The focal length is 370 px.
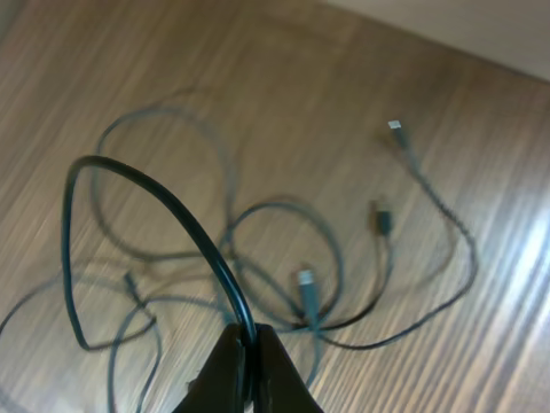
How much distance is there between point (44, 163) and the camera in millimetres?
402

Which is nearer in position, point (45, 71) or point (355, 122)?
point (355, 122)

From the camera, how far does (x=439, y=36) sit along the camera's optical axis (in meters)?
0.382

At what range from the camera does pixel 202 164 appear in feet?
1.264

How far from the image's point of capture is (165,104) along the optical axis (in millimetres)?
400

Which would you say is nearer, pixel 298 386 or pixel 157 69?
pixel 298 386

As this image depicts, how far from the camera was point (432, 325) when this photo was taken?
0.344 meters

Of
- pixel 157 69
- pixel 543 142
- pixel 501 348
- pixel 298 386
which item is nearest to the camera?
pixel 298 386

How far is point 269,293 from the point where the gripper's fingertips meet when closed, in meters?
0.269

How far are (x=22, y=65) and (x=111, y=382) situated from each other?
378mm

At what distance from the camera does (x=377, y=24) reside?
394mm

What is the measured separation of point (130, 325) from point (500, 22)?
17.63 inches

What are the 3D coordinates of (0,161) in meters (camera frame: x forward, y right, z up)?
(0.407, -0.318, 0.052)

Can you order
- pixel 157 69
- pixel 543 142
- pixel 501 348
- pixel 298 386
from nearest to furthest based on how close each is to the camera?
pixel 298 386, pixel 501 348, pixel 543 142, pixel 157 69

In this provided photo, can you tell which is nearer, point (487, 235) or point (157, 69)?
point (487, 235)

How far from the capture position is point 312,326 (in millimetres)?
352

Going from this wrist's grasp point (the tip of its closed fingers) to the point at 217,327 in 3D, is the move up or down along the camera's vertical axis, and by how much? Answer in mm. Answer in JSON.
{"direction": "down", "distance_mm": 83}

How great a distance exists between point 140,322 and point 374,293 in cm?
23.0

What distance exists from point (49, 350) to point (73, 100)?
0.275 meters

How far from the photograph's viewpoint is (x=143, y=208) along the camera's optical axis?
383 millimetres

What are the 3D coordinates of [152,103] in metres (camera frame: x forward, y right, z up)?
(0.401, -0.135, 0.113)

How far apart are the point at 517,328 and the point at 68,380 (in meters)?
0.428

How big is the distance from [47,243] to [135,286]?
4.46 inches

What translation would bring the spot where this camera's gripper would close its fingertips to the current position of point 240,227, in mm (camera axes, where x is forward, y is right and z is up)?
(277, -29, 13)

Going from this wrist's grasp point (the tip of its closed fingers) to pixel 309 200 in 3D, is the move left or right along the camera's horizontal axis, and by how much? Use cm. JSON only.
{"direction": "right", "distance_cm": 4.0}

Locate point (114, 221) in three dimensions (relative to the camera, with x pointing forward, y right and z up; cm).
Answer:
(38.4, -17.1, -1.6)

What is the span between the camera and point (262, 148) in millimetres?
382
